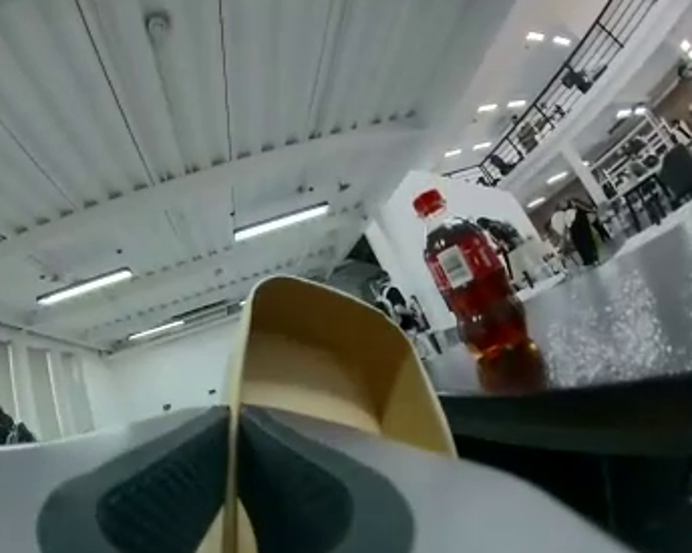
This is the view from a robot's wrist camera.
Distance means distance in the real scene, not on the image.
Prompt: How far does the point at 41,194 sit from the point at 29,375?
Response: 10.5 ft

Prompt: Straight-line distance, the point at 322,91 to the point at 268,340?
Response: 8.5 ft

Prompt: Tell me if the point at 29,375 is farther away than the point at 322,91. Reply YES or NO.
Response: YES

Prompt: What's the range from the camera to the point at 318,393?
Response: 0.6 ft

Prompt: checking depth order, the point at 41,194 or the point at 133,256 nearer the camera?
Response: the point at 41,194

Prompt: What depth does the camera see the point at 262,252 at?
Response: 15.1 ft

